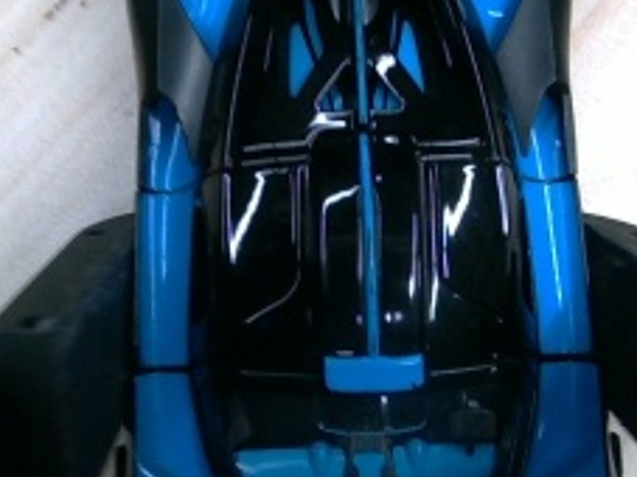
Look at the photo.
Input: How far away does the car near (363, 197) sit from the point where this was shot, in cm? Just the number.
Output: 7.2
Input: What's the camera's distance to the point at (346, 200), in cm? Just the number.
Output: 7.2
Input: distance camera the point at (439, 391)
Answer in cm. Just the number.
Output: 7.1
Input: What's the camera's distance to the point at (91, 102), in cm? Just the number.
Output: 11.5
Input: If you stretched a string from the car near (363, 197) straight to the point at (346, 200), how long would it be, in cm? Just the number.
Output: 0.2
Input: I need the actual distance from the point at (245, 23) to the point at (54, 422), not the on-screen one. Answer in cm. Just the number.
Output: 5.1
Input: Measure the straight-line distance from the point at (399, 399) to the point at (91, 102). Answer in cm. Just the number.
Output: 8.2
Input: Give me the direct distance from the point at (439, 391) to the point at (180, 394). Answer in cm. Just the number.
Output: 3.1
